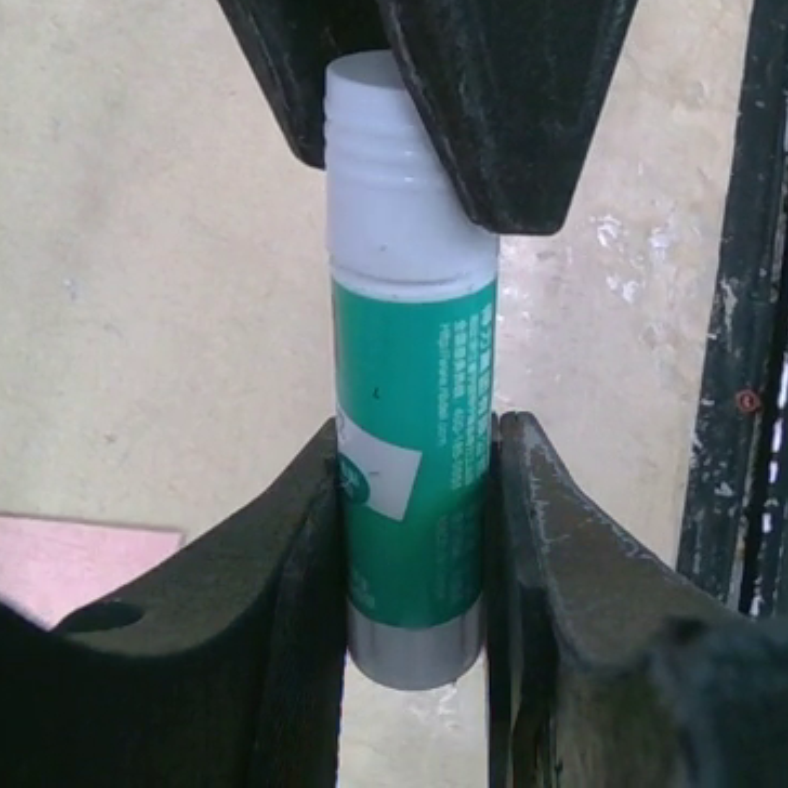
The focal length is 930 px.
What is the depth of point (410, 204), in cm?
9.6
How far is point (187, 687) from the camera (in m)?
0.055
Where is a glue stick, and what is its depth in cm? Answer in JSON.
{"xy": [414, 256], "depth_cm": 9.9}
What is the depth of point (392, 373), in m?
0.105
